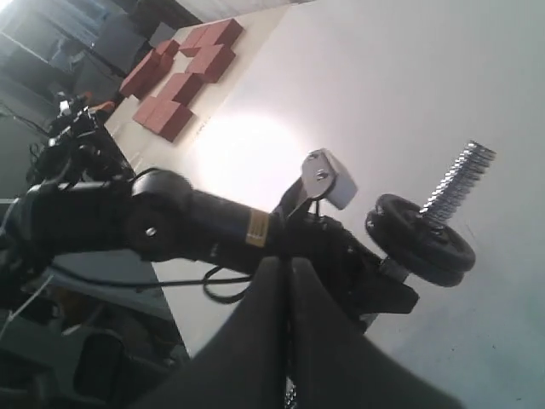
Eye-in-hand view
Q: Which of the paired discs or the surface at (220, 83) is the shorter distance from the camera? Answer in a sentence. Write "n/a" for anything that's not in the picture.
A: Looking at the paired discs and the surface at (220, 83), what sits nearer the lens is the paired discs.
Q: how far away is the surface at (349, 148) from the camera in this shot
[cm] Answer in a sentence.
A: Relative to the camera, the surface at (349, 148) sits at a depth of 63.4 cm.
Q: Seen from the camera, which is farther off, the surface at (215, 255) or the surface at (41, 56)? Answer in a sentence.
A: From the camera's viewpoint, the farther of the surface at (215, 255) and the surface at (41, 56) is the surface at (41, 56).
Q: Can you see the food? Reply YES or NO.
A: NO
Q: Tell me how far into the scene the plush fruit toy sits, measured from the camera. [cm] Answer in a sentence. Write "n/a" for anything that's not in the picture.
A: n/a
